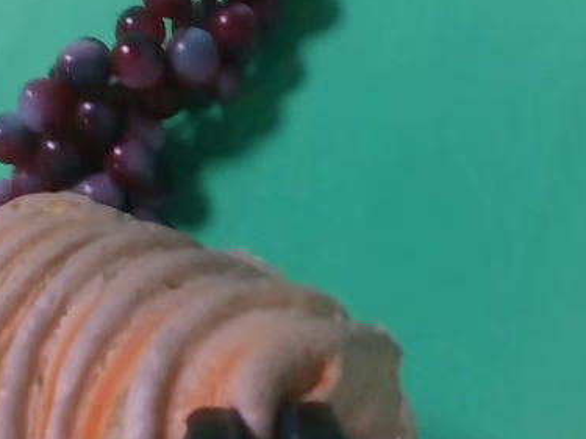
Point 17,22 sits 42.4 centimeters from the camera.
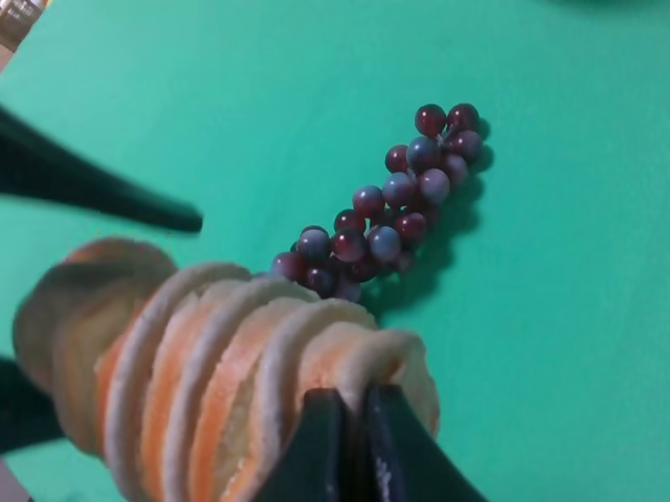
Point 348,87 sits 47.5 centimeters from the camera.
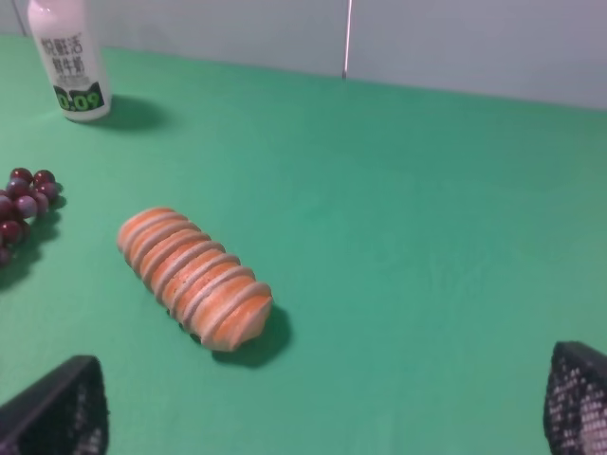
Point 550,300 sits 43.6 centimeters from the camera.
